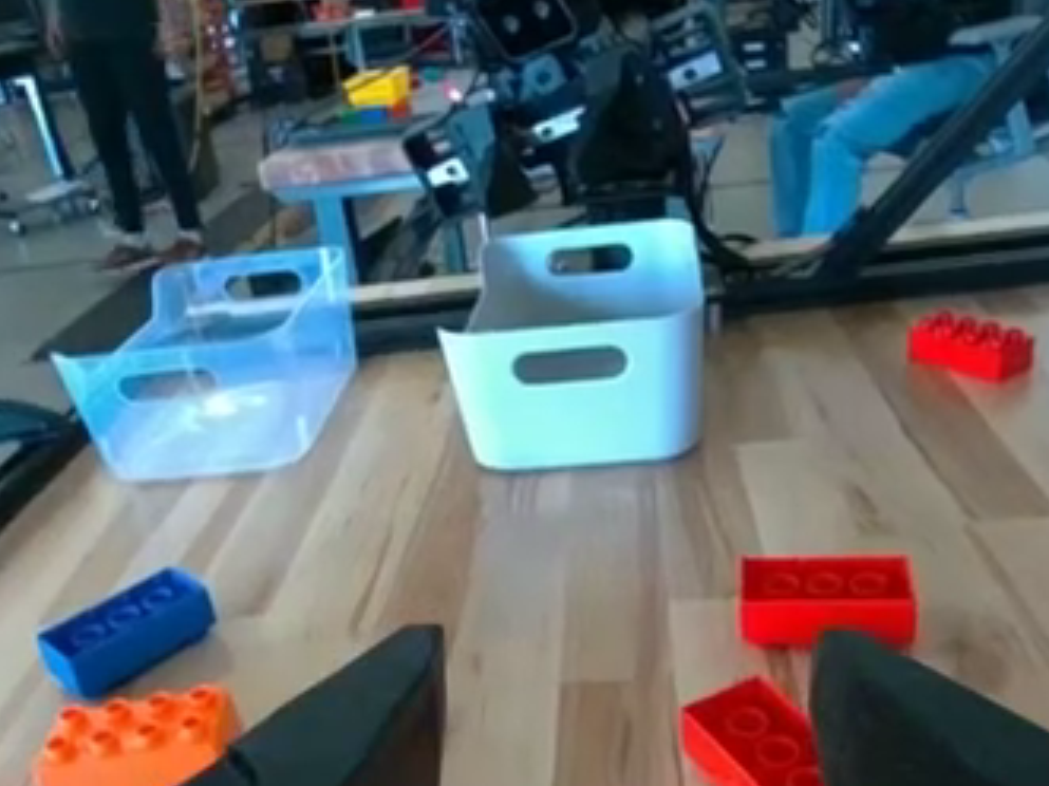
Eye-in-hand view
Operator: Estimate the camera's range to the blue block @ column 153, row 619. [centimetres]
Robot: 42.8 centimetres
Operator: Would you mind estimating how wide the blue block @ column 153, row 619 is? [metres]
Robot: 0.033 metres
